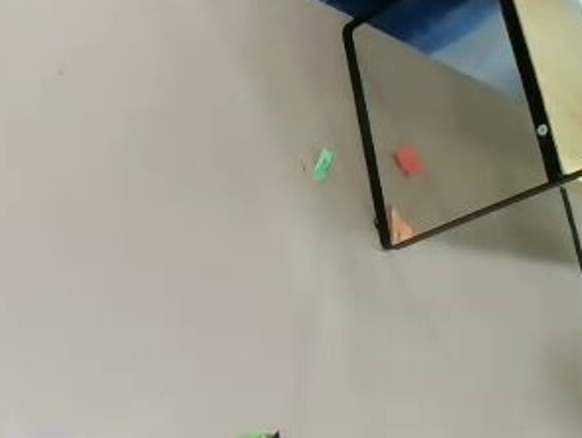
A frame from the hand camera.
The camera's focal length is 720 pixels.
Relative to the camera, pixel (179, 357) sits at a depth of 39.3 cm.
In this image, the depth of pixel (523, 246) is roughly 73.2 cm.
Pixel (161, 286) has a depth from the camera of 40.1 cm.
